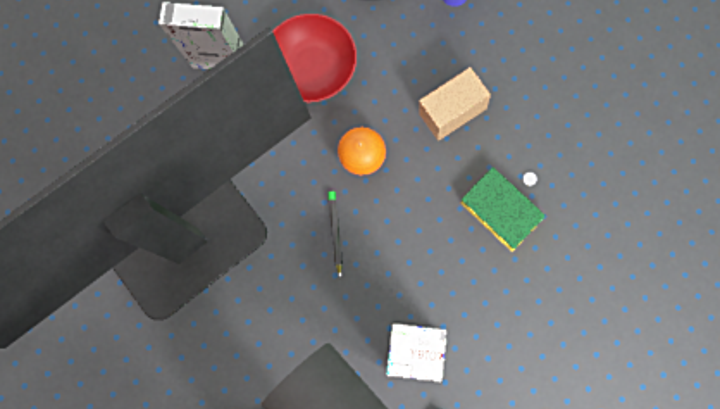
### Has the point at column 107, row 318 got more than 0.5 m of space between it and the camera?
A) Yes
B) No
A)

### Has the bowl near column 317, row 54 got more than 2.5 m of space between it and the camera?
A) Yes
B) No
B)

### Has the box near column 200, row 33 got more than 2.1 m of space between it and the camera?
A) Yes
B) No
B)

### Has the monitor near column 119, row 202 got more than 2 m of space between it and the camera?
A) Yes
B) No
B)

### Has the point at column 138, row 266 got more than 0.79 m of space between it and the camera?
A) No
B) Yes
B)

### Has the point at column 512, row 237 got more than 0.52 m of space between it and the camera?
A) No
B) Yes
B)

